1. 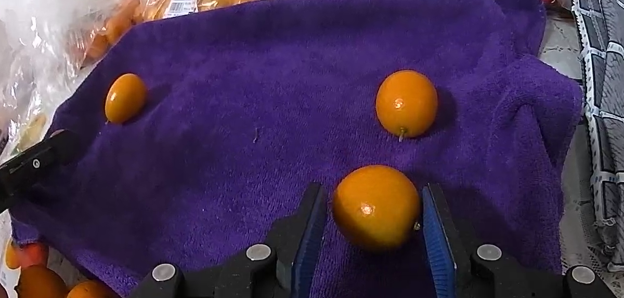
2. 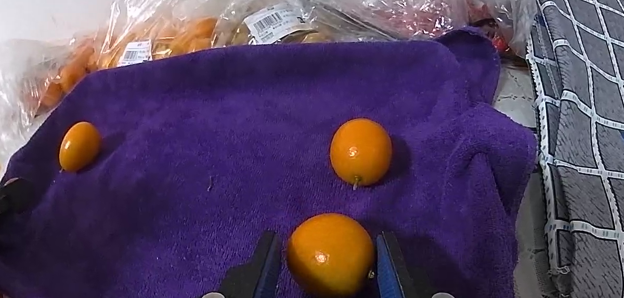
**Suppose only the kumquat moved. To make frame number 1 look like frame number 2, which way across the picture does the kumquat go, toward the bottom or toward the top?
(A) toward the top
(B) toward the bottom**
(B) toward the bottom

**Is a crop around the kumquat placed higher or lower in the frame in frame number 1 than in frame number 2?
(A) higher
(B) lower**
(A) higher

